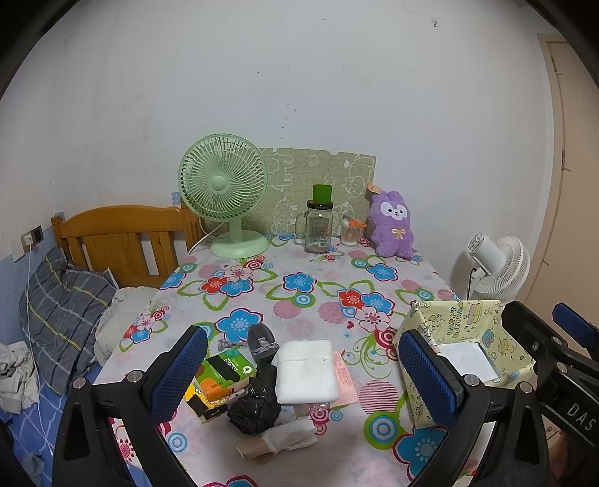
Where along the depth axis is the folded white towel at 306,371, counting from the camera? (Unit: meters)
0.252 meters or so.
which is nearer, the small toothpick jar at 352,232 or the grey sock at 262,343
The grey sock is closer.
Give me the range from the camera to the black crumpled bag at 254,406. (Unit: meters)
That's 0.220 meters.
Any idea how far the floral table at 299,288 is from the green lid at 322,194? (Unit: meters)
Estimated: 0.258 meters.
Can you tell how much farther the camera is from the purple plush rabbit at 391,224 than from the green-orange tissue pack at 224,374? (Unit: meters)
The purple plush rabbit at 391,224 is 0.392 meters farther back.
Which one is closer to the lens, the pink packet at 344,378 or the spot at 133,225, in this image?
The pink packet at 344,378 is closer.
